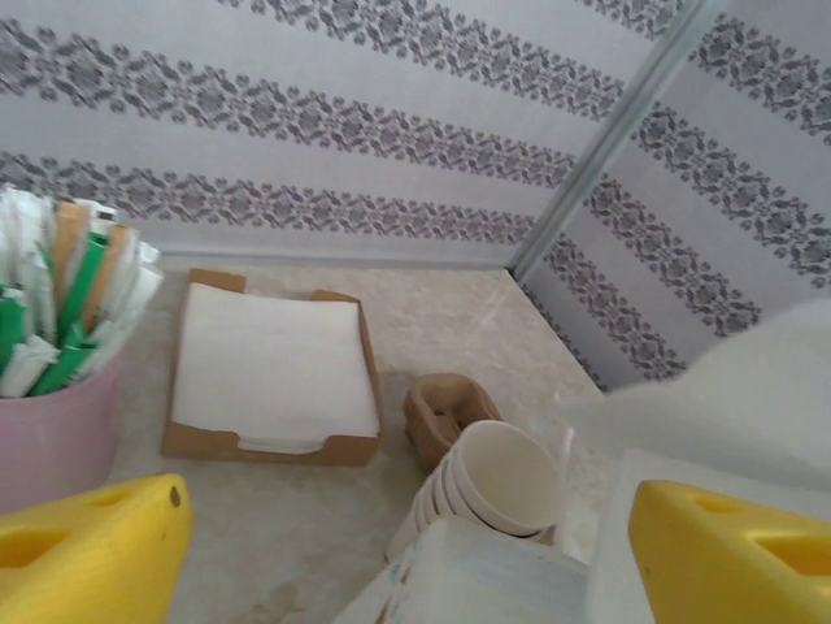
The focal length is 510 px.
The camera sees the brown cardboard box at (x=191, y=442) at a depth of 45.6 centimeters.
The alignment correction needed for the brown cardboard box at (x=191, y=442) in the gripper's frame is 19.6 centimeters to the left and 23.0 centimeters down.
